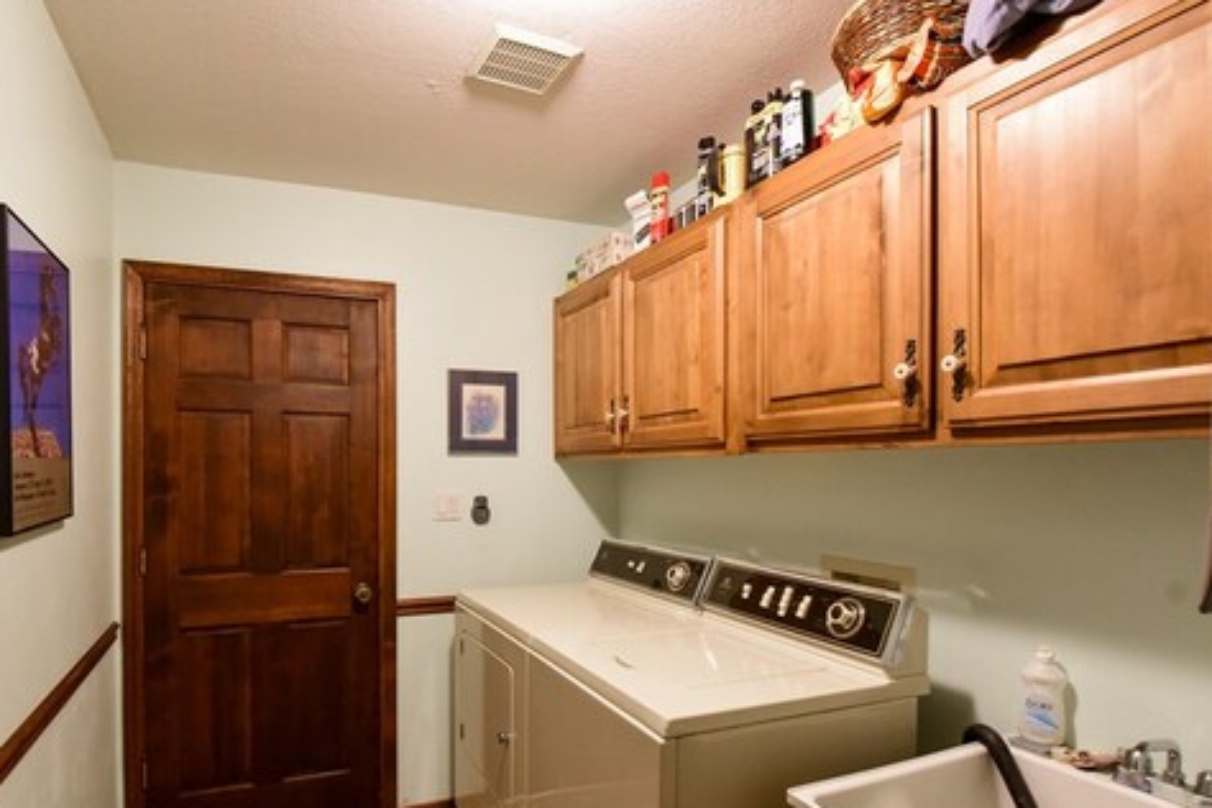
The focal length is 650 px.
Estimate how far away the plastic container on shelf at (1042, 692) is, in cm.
129.4
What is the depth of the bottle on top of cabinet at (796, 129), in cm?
152.8
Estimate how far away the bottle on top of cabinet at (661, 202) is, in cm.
207.1
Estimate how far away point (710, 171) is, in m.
1.845
